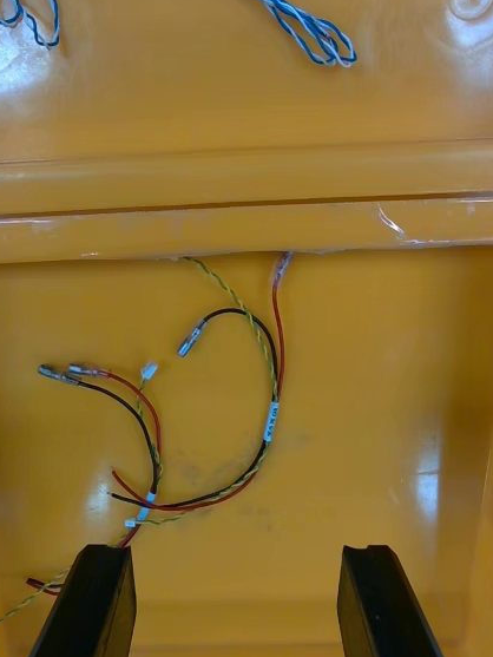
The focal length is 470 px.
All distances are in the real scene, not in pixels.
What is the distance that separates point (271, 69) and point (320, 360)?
13.9cm

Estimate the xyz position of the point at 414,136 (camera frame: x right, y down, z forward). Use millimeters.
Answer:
(76, -86, 210)

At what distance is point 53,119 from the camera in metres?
0.205

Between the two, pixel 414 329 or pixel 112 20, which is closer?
pixel 112 20

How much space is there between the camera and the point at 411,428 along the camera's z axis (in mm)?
259

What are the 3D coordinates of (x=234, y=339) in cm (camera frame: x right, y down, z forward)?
(-0.6, 0.6, 24.0)

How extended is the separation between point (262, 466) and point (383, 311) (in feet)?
0.360

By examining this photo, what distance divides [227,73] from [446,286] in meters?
0.144

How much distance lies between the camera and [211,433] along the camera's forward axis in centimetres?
25.8

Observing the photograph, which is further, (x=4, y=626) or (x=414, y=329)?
(x=4, y=626)

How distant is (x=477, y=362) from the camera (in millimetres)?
246

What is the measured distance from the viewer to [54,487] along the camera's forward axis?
0.881 ft

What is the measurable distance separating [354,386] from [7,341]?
18.4cm

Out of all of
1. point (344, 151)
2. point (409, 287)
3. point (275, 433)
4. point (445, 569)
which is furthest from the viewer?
point (445, 569)

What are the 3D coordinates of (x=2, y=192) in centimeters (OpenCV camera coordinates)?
(-8.2, -4.6, 15.6)

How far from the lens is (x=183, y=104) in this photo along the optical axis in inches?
8.04

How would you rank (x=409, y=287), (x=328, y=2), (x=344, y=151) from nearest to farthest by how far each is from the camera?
(x=344, y=151) → (x=328, y=2) → (x=409, y=287)

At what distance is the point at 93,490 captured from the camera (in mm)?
269

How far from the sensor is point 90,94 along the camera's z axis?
7.96 inches

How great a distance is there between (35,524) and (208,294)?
18.0 centimetres

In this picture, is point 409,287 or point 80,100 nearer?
point 80,100

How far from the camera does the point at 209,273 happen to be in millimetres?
224

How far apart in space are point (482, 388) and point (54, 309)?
0.751 ft
